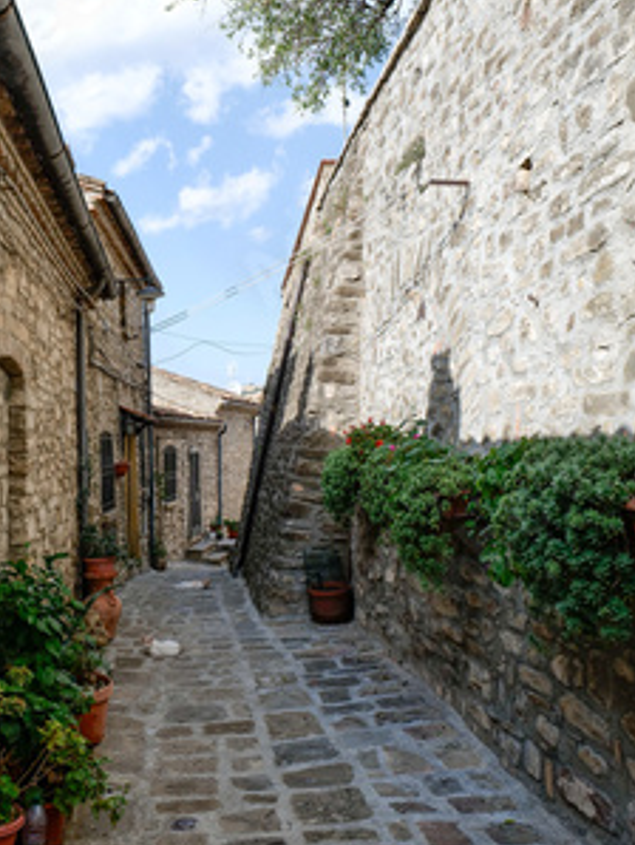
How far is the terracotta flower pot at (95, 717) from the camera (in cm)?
407.0
